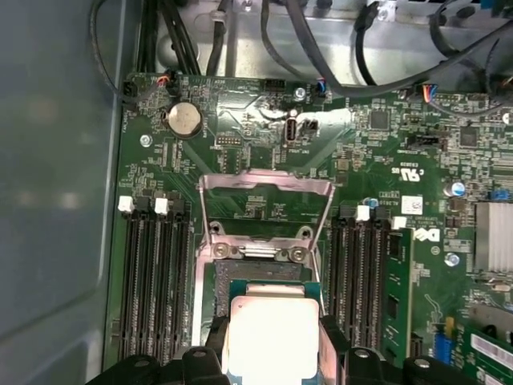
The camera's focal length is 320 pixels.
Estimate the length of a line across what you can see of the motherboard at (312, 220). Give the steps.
True span ≈ 23.9 cm
Edge pixels: (114, 220), (506, 220)
Apparent span = 506 − 114 = 392 px
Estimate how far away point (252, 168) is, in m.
0.198
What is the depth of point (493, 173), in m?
0.201
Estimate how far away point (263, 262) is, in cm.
19.0
